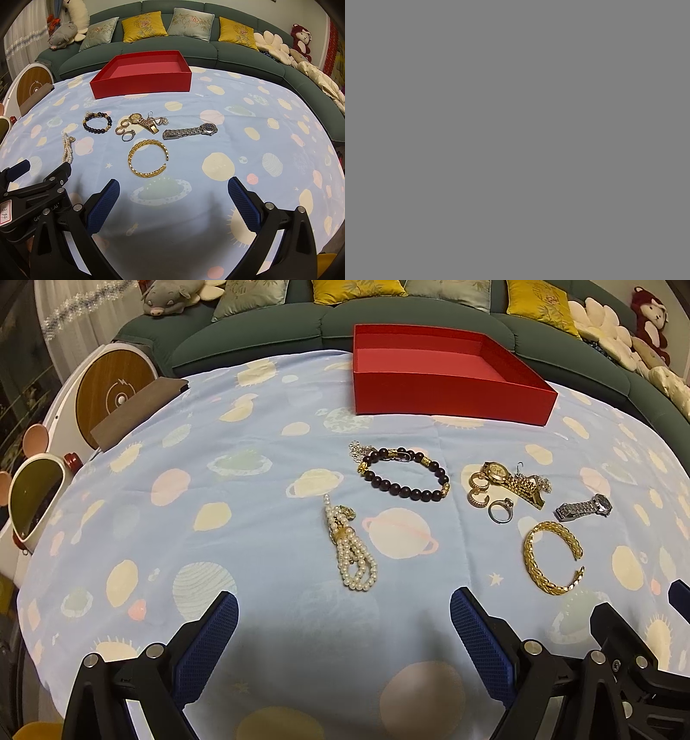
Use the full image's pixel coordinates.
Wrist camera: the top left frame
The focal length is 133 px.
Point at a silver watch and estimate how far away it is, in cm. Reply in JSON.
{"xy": [190, 130], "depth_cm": 21.7}
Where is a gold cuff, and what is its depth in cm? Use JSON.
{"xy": [148, 158], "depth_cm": 18.4}
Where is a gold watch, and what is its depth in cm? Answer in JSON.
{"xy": [141, 121], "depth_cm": 22.8}
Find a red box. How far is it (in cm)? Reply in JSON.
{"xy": [140, 83], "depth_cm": 26.9}
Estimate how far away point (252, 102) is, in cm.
28.5
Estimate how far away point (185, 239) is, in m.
0.11
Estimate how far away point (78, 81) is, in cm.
36.5
